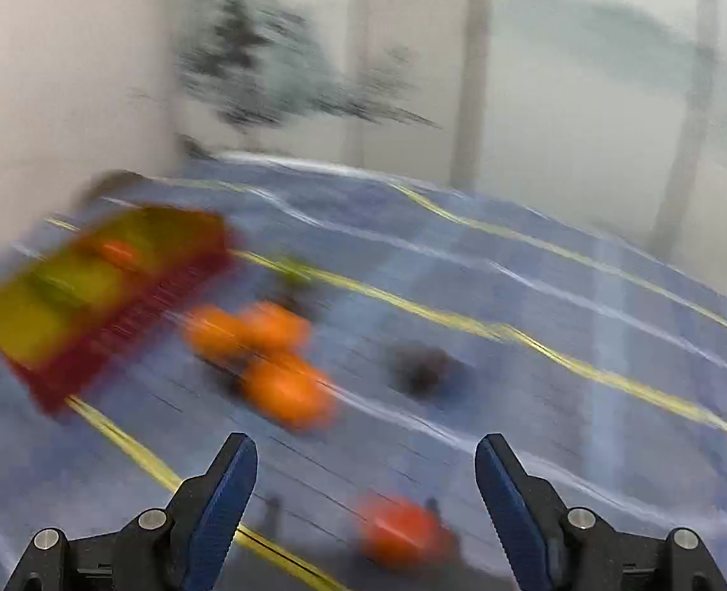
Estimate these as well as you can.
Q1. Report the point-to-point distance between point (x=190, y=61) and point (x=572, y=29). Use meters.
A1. 1.530

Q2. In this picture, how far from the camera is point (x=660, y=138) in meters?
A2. 0.594

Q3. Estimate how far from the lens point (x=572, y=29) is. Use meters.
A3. 0.592

